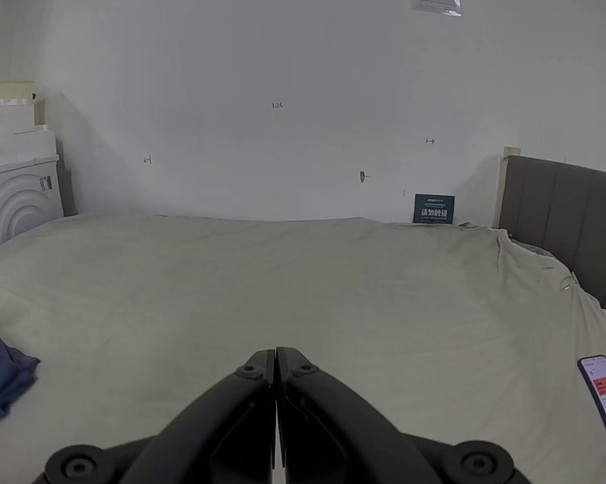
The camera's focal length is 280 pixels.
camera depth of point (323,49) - 37 inches.
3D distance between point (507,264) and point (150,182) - 57 inches.
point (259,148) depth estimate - 43 inches.
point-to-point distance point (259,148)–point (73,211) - 50 inches.
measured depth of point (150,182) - 47 inches.
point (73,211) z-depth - 52 inches.
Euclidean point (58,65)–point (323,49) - 62 inches.
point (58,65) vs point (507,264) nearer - Point (507,264).
